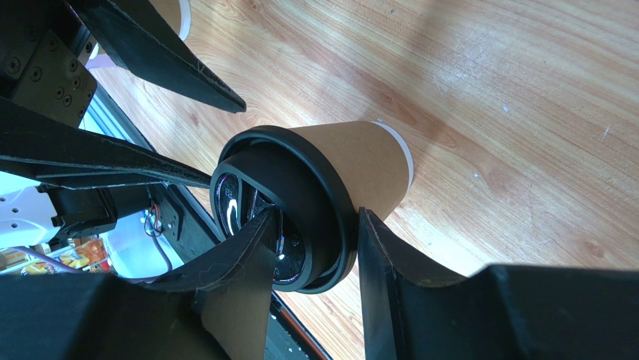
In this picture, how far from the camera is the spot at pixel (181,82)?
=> 169 mm
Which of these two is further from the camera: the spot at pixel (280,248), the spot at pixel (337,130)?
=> the spot at pixel (337,130)
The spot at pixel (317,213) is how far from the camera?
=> 133 mm
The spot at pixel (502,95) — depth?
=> 164 mm
